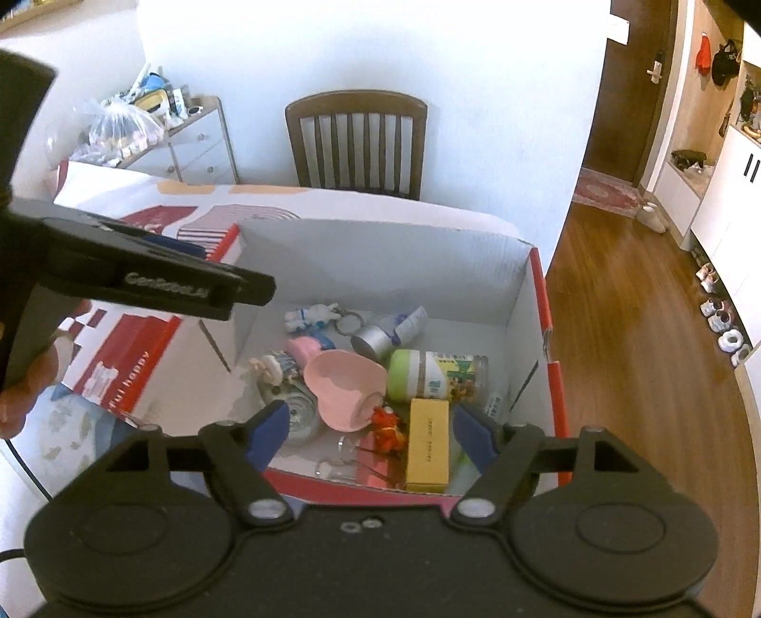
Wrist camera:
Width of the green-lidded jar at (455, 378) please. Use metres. 0.037 metres.
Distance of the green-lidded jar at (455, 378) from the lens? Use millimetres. 274 millimetres.
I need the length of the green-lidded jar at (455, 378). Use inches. 3.2 inches.
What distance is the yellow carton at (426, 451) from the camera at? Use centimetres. 24.6 centimetres.
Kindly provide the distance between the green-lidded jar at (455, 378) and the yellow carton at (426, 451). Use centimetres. 6.3 centimetres.
